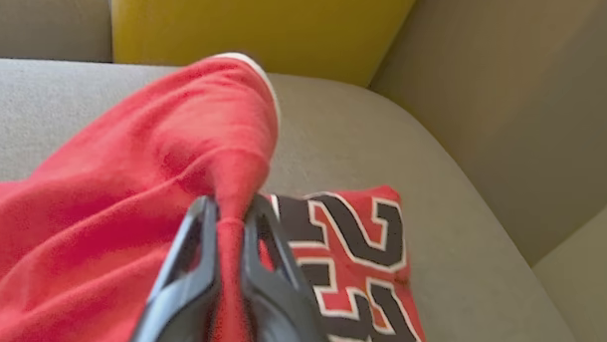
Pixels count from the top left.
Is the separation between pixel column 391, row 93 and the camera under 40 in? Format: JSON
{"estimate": true}

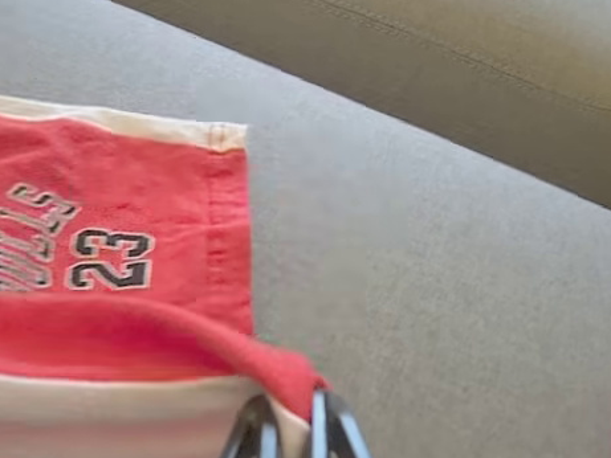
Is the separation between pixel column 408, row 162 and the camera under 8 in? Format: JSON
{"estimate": false}

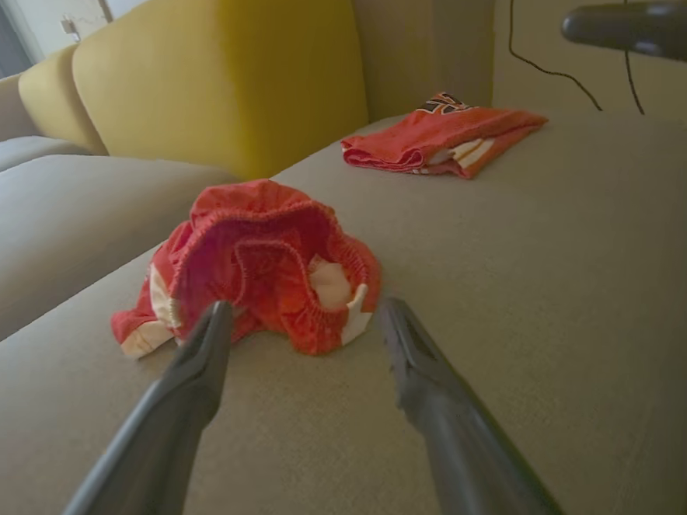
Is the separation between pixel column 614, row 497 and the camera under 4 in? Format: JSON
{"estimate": false}

